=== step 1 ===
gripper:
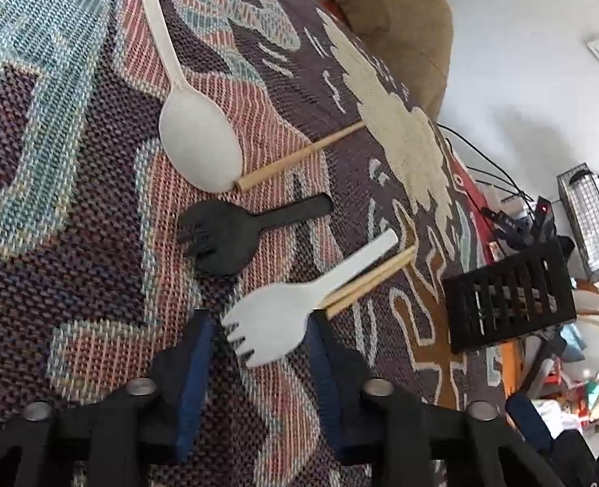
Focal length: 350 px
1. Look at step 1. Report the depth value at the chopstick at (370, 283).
Around 21.4 centimeters.
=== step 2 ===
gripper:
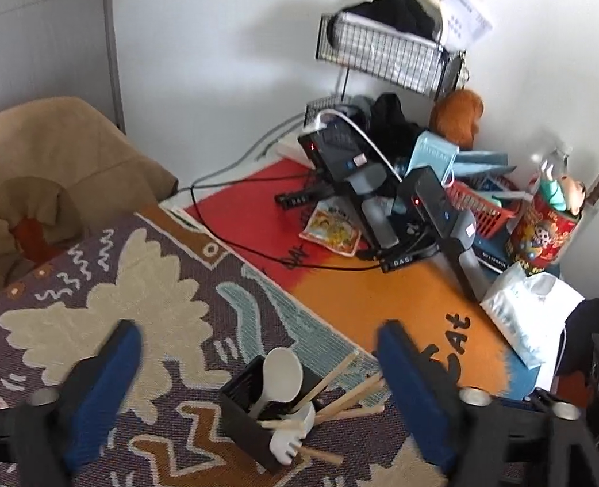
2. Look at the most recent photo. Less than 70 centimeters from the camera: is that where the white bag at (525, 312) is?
yes
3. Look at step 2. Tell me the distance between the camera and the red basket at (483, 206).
That's 58.1 centimeters.
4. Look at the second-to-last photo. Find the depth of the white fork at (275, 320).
Roughly 13.7 centimeters from the viewpoint.
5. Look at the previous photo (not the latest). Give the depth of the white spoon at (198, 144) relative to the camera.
About 14.5 centimeters.
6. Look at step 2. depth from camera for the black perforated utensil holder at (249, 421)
Estimated at 23.4 centimeters.
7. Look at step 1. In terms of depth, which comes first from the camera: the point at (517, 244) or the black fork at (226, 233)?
The black fork at (226, 233) sits closer.
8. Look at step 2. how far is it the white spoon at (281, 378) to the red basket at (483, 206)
Roughly 51.9 centimeters in a straight line.
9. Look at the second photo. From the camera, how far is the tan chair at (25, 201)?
It's 48.6 centimeters away.
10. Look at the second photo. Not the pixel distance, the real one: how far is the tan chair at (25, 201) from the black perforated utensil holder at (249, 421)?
About 55.1 centimeters, straight-line.
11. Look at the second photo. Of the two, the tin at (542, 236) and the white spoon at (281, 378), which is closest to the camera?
The white spoon is nearer the lens.
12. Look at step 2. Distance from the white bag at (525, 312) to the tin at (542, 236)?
I'd say 17.5 centimeters.
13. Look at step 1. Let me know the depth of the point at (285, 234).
I'd estimate 17.5 centimeters.
